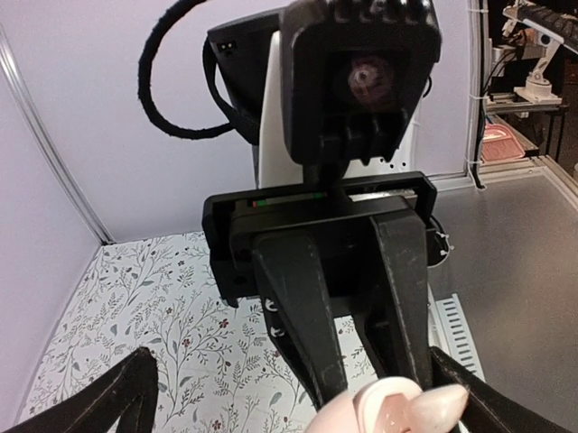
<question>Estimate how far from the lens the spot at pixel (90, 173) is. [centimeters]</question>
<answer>70.1</answer>
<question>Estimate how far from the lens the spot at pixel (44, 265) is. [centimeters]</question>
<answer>59.1</answer>
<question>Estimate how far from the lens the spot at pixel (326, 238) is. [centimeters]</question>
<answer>11.1</answer>
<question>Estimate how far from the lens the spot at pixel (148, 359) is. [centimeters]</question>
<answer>8.9</answer>
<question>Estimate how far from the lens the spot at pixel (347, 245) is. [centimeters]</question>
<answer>11.4</answer>
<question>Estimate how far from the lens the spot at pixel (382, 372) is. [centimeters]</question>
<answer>10.6</answer>
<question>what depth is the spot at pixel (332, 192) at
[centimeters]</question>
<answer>12.1</answer>
